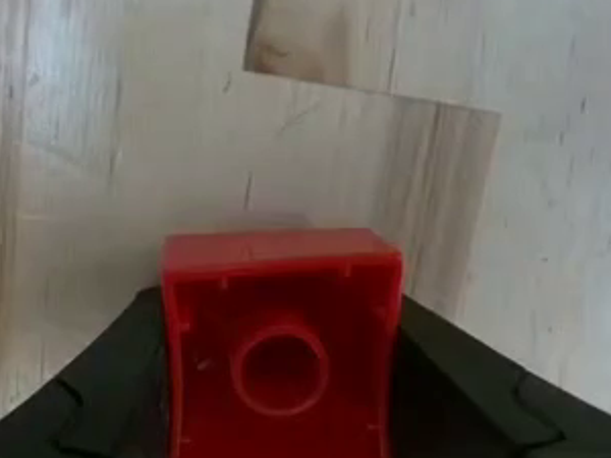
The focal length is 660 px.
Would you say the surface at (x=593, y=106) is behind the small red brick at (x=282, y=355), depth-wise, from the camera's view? Yes
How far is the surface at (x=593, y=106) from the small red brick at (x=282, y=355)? 0.07 m
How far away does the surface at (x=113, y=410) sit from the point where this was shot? 0.07 m
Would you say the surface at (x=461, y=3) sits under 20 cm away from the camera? Yes
